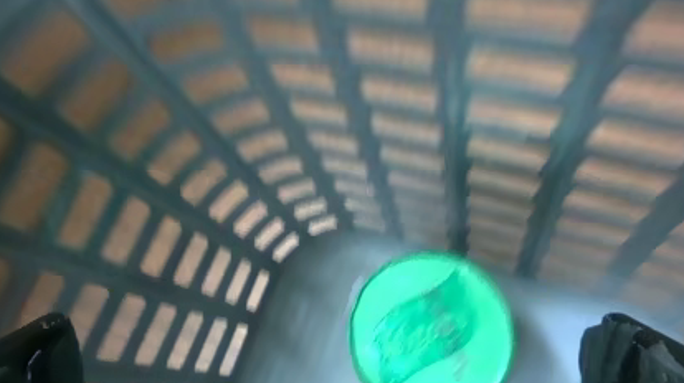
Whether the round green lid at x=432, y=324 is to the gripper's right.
Yes
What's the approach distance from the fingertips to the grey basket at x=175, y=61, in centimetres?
Roughly 10.0 centimetres
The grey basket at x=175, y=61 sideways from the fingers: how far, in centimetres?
5.3 centimetres to the left
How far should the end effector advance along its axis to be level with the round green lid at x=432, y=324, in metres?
Roughly 0.088 metres
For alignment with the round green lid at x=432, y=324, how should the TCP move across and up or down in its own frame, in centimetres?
3.6 centimetres to the right, 8.1 centimetres down
